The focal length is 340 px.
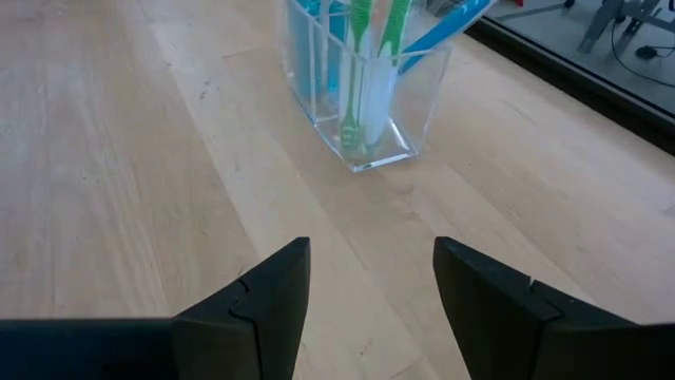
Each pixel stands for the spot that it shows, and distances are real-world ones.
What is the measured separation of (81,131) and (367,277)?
0.226 metres

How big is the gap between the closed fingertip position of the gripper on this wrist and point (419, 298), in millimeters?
76

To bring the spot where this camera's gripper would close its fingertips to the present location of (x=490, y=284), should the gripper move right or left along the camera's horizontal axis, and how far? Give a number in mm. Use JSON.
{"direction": "right", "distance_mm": 22}

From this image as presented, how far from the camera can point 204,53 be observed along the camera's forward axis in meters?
0.320

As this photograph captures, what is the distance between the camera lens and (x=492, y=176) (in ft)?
0.748

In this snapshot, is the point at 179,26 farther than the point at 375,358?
Yes

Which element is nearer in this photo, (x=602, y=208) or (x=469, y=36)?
(x=602, y=208)

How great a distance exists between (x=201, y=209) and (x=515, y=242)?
0.600 ft

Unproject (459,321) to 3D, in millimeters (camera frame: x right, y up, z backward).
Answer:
(31, -34, -88)

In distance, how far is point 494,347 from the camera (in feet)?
0.237

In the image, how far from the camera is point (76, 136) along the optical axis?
9.29 inches

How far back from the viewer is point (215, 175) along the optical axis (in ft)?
0.714

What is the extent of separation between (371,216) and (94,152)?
0.623 ft

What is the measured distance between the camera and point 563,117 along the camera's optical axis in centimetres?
27.6

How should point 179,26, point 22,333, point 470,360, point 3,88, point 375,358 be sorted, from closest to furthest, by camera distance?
point 22,333
point 470,360
point 375,358
point 3,88
point 179,26

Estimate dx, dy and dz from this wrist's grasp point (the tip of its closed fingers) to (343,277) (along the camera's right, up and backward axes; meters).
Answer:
(-0.008, -0.025, -0.066)

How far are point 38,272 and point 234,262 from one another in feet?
0.318

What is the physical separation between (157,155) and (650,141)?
36.3 cm

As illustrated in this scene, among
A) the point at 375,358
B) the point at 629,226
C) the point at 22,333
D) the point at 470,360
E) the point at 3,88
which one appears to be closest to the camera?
the point at 22,333

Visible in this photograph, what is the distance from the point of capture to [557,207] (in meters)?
0.213

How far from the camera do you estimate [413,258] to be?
184 millimetres

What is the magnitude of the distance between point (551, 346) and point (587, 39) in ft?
9.636

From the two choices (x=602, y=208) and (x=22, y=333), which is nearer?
(x=22, y=333)

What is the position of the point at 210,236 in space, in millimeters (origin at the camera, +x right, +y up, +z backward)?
(-71, -25, -187)

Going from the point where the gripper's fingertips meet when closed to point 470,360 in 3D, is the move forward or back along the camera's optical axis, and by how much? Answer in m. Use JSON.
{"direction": "back", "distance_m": 0.027}

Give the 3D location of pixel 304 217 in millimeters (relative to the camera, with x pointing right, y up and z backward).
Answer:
(-20, -15, -199)

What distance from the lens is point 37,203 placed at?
0.646ft
